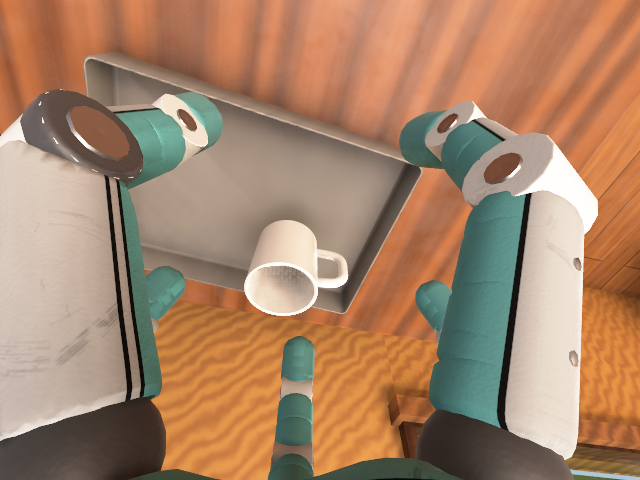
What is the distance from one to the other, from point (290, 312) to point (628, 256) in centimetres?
190.5

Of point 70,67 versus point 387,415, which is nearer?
point 70,67

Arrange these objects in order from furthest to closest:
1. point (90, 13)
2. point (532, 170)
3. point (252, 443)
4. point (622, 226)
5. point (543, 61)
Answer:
point (622, 226)
point (252, 443)
point (543, 61)
point (90, 13)
point (532, 170)

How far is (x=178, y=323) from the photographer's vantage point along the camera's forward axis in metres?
0.878

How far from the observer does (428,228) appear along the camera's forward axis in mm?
457

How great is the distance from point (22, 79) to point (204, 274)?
0.997 feet

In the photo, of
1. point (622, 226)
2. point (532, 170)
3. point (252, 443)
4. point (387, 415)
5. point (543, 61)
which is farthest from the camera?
point (622, 226)

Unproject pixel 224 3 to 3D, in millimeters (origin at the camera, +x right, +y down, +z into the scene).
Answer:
(-94, -234, 306)

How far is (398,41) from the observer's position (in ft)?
1.064

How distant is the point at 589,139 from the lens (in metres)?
0.382

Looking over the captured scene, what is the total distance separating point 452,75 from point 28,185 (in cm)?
39.3

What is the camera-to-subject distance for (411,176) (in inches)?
14.84

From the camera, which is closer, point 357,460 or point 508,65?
point 508,65

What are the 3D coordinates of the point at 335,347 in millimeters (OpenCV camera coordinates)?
(47, 326, 939)

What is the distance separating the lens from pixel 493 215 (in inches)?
2.16

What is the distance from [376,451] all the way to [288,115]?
2.503 feet

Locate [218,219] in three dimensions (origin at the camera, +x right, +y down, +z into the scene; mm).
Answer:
(-146, -30, 446)

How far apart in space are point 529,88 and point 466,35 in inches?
3.87

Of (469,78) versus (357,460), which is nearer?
(469,78)

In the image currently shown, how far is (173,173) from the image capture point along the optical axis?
1.331ft

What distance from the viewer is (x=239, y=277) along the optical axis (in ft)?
1.578

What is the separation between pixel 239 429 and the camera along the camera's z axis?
2.290 ft

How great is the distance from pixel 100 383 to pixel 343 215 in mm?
412
